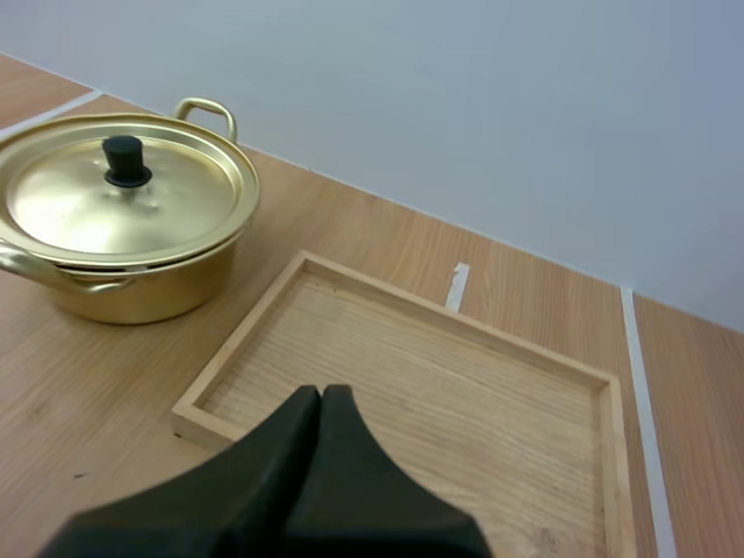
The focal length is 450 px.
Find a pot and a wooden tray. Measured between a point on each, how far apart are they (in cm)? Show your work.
Pot: at (122, 227), depth ≈ 26.5 cm
Wooden tray: at (407, 372), depth ≈ 31.5 cm
Gap in the image plane ≈ 19.7 cm
Depth gap = 31.5 - 26.5 = 5.0 cm
Distance = sqrt(gap in the image plane^2 + depth gap^2) = sqrt(19.7^2 + 5.0^2) = 20.3 cm
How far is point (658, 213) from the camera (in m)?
0.400
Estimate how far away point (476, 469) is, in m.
0.274
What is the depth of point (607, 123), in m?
0.368
